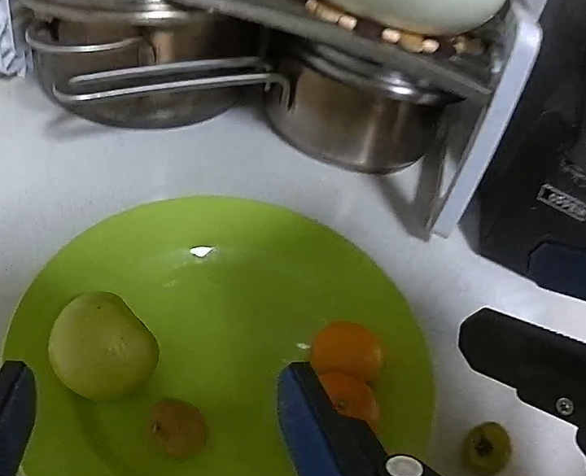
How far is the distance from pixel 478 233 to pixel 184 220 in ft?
0.746

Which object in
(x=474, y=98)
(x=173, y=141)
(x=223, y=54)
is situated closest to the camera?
(x=474, y=98)

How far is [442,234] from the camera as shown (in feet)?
1.097

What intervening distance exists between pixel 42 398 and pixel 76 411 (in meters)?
0.017

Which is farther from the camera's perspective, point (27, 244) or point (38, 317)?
point (27, 244)

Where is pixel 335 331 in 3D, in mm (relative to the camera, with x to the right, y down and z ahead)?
(22, 46, 245)

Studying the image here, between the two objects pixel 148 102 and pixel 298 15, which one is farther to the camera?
pixel 148 102

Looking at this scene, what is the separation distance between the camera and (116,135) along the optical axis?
0.364 m

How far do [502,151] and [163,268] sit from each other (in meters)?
0.255

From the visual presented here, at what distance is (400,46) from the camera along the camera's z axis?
0.896 ft

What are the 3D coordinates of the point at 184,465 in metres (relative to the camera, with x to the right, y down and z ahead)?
(-0.045, 0.105, 0.209)

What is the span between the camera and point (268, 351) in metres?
0.261

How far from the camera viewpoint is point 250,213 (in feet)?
1.007

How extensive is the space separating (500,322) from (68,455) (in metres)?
0.178

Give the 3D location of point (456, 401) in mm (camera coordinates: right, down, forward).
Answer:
(99, 92, 272)

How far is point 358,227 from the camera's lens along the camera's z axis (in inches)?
13.79

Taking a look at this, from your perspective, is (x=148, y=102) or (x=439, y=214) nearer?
(x=439, y=214)

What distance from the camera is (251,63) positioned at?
0.351 meters

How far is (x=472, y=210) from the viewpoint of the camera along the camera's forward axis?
1.293 ft

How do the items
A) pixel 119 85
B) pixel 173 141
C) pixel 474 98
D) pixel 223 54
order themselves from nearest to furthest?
pixel 474 98
pixel 119 85
pixel 223 54
pixel 173 141

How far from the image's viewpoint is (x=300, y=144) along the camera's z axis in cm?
38.8

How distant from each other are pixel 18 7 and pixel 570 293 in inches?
16.98

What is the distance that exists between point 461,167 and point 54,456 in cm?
27.3
